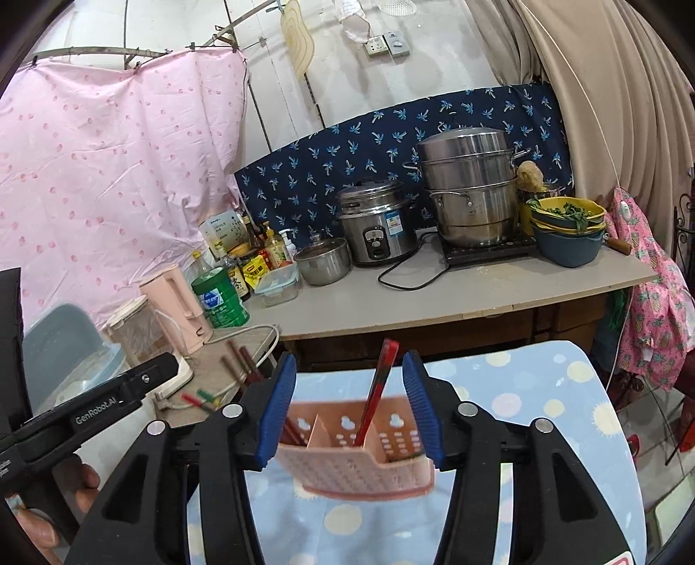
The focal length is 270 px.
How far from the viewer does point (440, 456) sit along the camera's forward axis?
65 mm

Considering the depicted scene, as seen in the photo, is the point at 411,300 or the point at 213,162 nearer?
the point at 411,300

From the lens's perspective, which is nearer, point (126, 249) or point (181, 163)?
point (126, 249)

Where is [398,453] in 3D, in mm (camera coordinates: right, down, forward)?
(65, 213, 307)

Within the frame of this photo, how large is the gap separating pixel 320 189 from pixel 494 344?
881 millimetres

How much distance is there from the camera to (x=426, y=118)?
2.701 ft

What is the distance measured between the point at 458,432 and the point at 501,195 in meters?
0.700

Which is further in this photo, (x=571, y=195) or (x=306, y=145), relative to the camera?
(x=306, y=145)

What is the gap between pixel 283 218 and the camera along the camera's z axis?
1.198 meters

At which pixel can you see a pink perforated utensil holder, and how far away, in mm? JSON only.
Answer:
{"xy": [361, 473], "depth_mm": 239}

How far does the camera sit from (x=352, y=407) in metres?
0.276

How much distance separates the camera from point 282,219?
1.202 meters

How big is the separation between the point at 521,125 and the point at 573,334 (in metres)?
0.764

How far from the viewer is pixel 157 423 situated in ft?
0.212

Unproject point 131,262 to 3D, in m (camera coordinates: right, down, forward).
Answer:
(-0.660, -0.090, 0.618)

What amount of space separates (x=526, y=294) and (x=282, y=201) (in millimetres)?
1032

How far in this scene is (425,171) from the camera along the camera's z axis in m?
0.679

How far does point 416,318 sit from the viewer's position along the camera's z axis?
56.7 centimetres
